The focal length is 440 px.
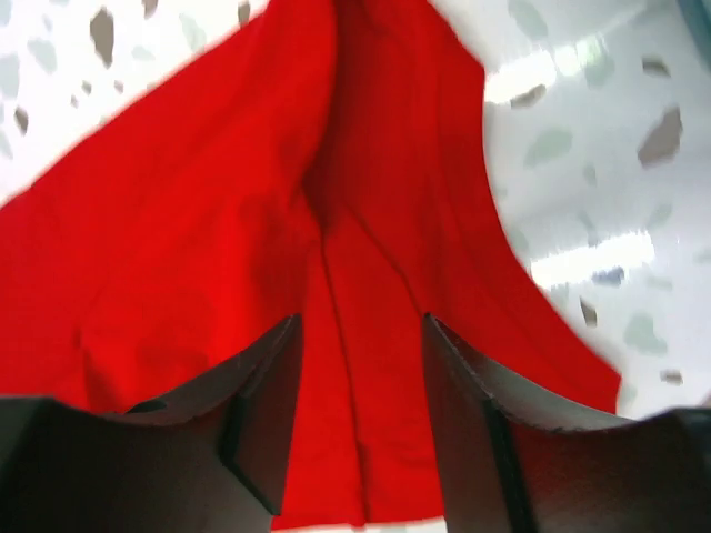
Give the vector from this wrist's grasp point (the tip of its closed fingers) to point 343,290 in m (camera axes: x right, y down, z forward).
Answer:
(-0.009, -0.010, 0.067)

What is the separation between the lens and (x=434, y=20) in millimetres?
169

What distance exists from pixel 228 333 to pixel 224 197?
0.245 ft

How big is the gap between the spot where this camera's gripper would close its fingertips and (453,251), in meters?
0.07

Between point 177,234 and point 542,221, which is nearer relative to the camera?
point 542,221

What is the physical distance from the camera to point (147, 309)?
242 millimetres

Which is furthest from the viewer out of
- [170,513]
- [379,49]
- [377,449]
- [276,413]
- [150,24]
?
[377,449]

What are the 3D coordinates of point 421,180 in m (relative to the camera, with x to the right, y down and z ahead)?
(0.025, -0.041, 0.191)

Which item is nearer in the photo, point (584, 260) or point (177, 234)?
point (584, 260)

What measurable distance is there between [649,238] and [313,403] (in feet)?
0.59

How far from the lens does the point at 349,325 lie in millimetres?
222

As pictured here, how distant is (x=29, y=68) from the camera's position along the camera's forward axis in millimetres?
228

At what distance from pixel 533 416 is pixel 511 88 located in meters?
0.15

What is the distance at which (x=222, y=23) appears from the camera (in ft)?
0.65

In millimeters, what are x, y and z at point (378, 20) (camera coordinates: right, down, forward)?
(6, -102, 174)

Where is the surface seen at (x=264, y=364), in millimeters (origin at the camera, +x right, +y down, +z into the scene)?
(-23, 21, 99)

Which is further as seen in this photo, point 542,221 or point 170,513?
point 542,221

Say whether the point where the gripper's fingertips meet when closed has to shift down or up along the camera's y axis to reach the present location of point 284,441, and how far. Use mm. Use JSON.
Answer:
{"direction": "down", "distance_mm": 28}

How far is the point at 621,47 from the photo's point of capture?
163mm

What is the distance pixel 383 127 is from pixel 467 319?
0.312ft

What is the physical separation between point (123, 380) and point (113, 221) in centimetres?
10.3

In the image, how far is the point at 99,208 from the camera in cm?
23.0

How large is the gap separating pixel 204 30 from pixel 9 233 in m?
0.17

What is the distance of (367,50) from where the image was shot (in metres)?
0.18

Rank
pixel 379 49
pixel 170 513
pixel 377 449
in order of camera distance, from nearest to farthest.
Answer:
pixel 170 513 < pixel 379 49 < pixel 377 449

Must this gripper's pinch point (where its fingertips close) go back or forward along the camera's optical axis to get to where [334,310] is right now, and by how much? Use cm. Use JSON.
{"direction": "forward", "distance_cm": 7.2}

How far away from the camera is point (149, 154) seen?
215 mm
